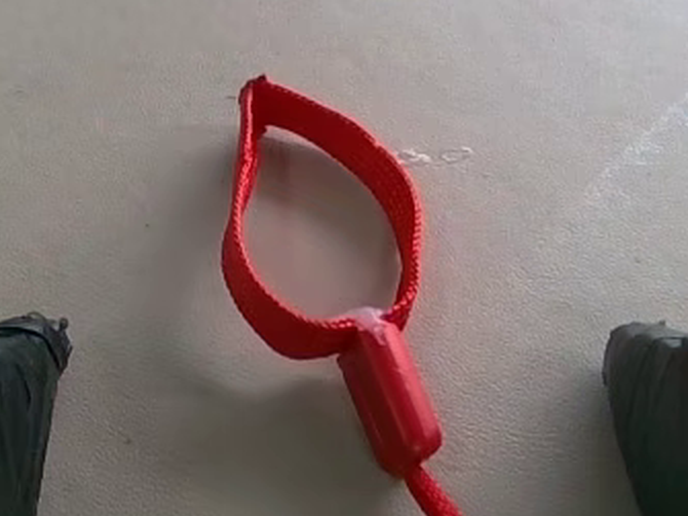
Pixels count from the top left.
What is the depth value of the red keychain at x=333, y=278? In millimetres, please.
116 mm
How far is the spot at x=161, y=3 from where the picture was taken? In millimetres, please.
151 mm
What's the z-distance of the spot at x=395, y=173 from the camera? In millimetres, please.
120 mm
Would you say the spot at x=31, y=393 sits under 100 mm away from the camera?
yep
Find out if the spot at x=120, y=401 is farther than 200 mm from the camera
nope
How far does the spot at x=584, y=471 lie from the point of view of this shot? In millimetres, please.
102 mm
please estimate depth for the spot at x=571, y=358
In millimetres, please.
113 mm
